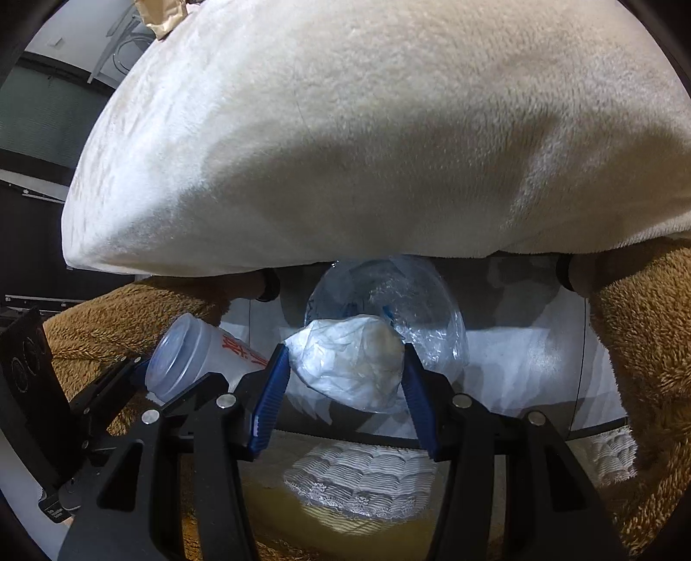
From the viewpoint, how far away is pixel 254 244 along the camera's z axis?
183 millimetres

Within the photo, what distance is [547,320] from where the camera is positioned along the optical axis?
38.0 cm

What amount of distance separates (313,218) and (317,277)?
1.506 feet

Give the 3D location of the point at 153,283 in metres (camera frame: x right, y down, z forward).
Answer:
(-0.263, -0.003, 0.301)

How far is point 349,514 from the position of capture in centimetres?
23.4

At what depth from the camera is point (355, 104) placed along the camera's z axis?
0.072 metres

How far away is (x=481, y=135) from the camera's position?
0.069 metres

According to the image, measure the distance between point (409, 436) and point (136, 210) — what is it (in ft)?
1.870

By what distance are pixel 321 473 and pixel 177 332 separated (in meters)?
0.316

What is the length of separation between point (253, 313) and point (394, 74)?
2.244 ft

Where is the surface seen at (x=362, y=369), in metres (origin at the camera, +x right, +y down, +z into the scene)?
(0.007, 0.030, 0.093)

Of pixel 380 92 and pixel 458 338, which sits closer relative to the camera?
pixel 380 92

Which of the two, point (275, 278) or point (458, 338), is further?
point (275, 278)

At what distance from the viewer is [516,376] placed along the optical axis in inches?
15.70

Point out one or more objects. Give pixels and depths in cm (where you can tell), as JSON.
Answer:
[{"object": "cream cushion", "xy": [367, 130], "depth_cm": 7.8}, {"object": "crumpled wrapper", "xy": [350, 360], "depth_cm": 9.3}, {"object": "clear bag", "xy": [415, 302]}]

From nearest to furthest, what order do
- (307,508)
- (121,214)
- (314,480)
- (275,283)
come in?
(121,214)
(307,508)
(314,480)
(275,283)

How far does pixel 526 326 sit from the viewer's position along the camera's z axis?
400 millimetres

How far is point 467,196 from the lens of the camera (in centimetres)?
10.3
